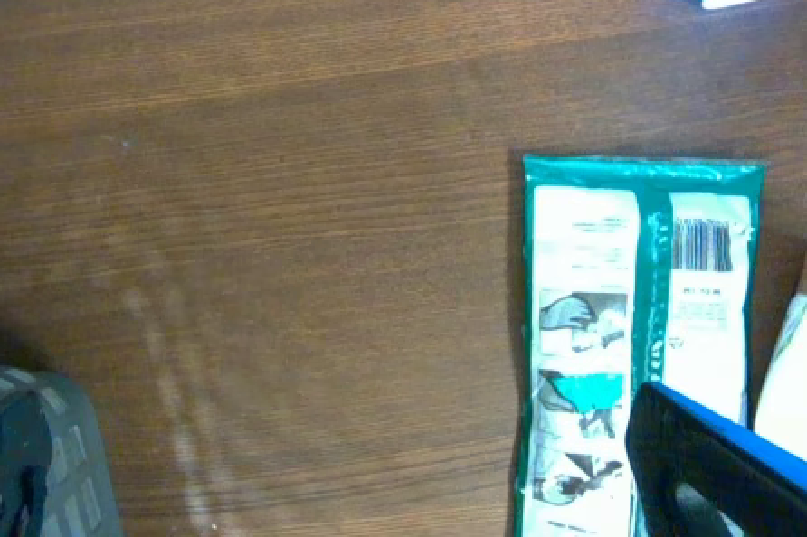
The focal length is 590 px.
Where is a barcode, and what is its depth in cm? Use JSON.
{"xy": [699, 235], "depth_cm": 34.5}
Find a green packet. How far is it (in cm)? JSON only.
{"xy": [639, 223], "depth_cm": 34.6}
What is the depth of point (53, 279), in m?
0.387
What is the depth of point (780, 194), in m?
0.360
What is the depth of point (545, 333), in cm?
34.7
